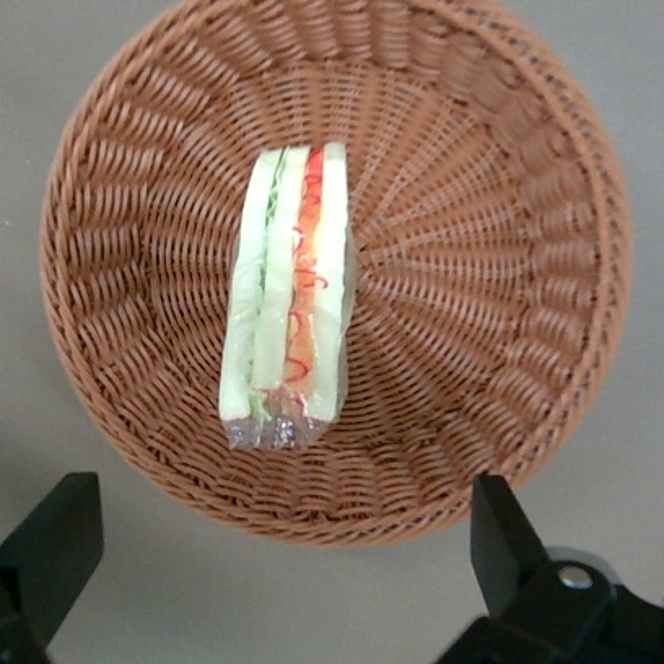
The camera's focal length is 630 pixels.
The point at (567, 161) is 0.049 m above the table.
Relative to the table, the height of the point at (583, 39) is 0.000 m.
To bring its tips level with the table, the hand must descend 0.211 m.
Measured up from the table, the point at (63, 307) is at 0.055 m.
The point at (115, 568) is 0.000 m above the table.
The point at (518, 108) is 0.039 m above the table.
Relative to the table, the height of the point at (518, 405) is 0.038 m.
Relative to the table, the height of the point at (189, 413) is 0.024 m.
